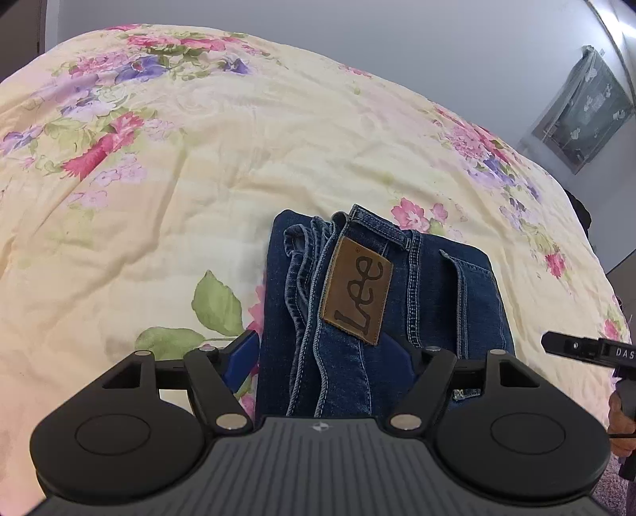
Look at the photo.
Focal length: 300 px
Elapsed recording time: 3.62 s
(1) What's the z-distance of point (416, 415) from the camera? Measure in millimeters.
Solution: 62 millimetres
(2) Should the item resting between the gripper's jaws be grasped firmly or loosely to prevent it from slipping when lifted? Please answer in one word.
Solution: Firmly.
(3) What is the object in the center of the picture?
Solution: It is a folded pair of dark blue denim jeans.
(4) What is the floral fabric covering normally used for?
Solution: It is normally used to cover a bed.
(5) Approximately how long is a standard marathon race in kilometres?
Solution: A standard marathon is approximately 42.2 kilometres long.
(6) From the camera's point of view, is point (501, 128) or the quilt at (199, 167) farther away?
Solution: Point (501, 128)
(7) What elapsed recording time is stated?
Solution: The stated elapsed recording time is 3.62 seconds.
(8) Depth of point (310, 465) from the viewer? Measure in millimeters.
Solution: 47 millimetres
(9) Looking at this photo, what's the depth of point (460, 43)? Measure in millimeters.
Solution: 1293 millimetres
